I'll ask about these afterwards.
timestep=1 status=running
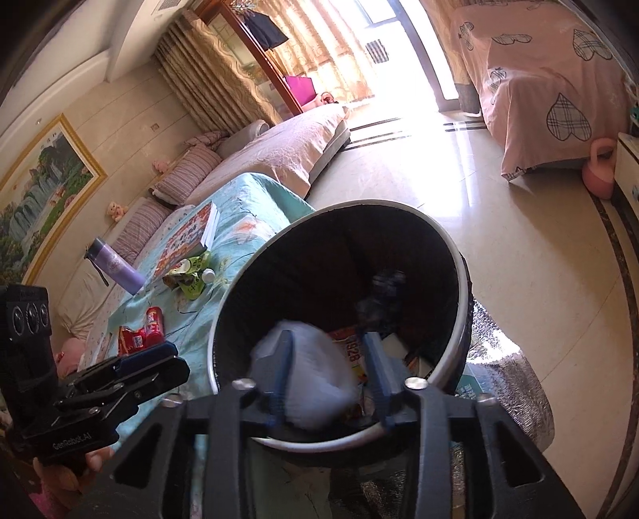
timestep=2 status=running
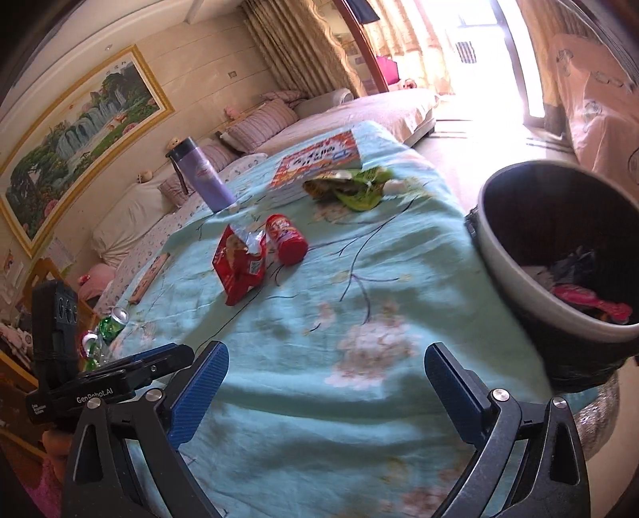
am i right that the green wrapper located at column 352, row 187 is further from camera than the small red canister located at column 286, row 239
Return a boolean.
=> true
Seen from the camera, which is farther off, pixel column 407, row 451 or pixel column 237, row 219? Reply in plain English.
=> Pixel column 237, row 219 is the more distant one.
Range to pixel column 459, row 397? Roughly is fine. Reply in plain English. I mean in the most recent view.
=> Pixel column 459, row 397 sits about 7 centimeters away.
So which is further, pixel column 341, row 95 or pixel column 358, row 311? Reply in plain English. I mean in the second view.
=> Pixel column 341, row 95 lies farther out.
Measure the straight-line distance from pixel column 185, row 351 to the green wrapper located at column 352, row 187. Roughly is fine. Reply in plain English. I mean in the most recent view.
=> They're about 26 centimeters apart.
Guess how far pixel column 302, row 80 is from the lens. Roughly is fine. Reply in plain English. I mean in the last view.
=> 210 centimeters.
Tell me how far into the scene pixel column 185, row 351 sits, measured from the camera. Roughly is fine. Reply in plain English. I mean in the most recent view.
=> 17 centimeters, roughly.
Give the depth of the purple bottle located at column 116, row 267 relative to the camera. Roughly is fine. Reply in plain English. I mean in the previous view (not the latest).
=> The camera is 47 centimeters from the purple bottle located at column 116, row 267.
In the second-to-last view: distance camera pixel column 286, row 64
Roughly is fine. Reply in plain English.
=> I'd estimate 258 centimeters.
